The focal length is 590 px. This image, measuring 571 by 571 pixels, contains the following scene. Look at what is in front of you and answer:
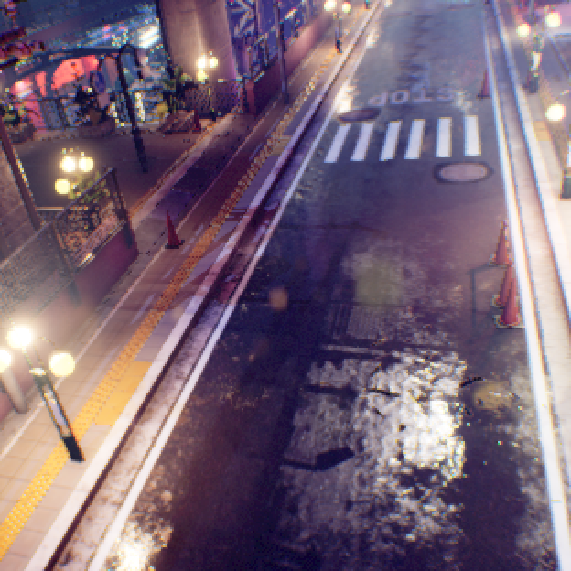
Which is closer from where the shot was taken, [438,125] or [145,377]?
[145,377]

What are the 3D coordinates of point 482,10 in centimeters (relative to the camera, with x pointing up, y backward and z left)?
(1417, -3224, -990)

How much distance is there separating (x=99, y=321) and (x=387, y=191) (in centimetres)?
781

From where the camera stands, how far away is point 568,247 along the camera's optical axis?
1139cm

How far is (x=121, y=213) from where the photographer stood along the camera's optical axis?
1188cm

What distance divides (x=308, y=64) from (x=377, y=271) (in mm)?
17572

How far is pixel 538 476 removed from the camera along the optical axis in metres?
7.44

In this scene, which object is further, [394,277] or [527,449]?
[394,277]

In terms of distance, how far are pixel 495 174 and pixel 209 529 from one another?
37.3 ft

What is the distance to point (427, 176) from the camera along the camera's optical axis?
1536 cm

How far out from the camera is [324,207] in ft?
47.8

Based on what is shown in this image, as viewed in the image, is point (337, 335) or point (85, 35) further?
point (85, 35)

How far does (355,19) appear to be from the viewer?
113ft

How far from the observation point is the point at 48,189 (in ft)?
55.9

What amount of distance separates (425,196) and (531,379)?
6.53 metres

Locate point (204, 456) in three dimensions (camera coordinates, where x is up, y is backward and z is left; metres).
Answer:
(-2.44, -8.14, 1.19)

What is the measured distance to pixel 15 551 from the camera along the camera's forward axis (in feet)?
22.3

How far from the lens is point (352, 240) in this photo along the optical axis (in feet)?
42.6

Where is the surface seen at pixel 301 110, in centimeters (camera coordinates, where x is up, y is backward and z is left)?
(606, -2091, -40)

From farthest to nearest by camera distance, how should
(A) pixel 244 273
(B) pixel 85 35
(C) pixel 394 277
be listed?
1. (B) pixel 85 35
2. (A) pixel 244 273
3. (C) pixel 394 277

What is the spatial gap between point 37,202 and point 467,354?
1255cm

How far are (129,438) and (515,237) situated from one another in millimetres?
8518

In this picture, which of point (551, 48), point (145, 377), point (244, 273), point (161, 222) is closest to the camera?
point (145, 377)
